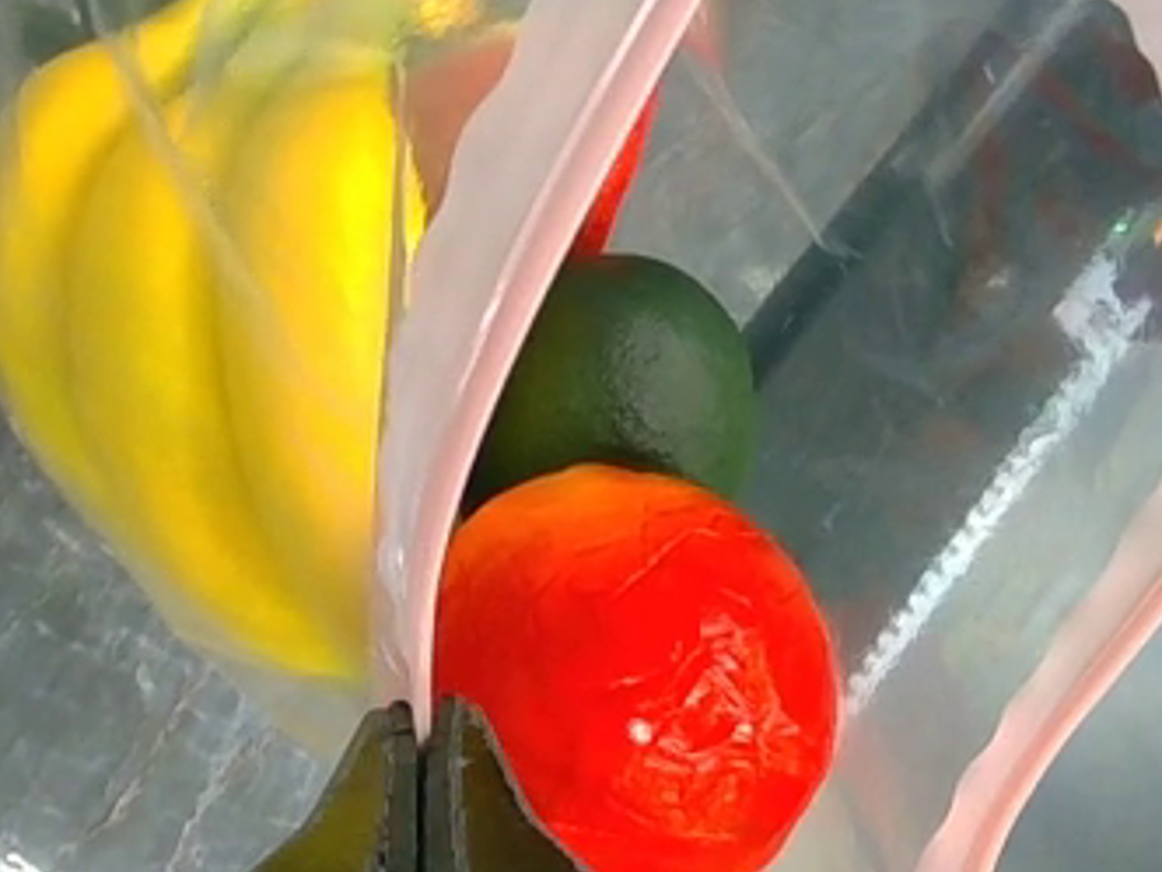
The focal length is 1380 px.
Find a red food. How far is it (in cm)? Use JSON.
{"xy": [635, 635], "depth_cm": 20.6}
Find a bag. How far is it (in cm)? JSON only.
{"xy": [253, 292], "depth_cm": 22.3}
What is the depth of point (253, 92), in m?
0.23
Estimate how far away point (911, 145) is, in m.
0.53
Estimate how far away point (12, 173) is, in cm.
24.4
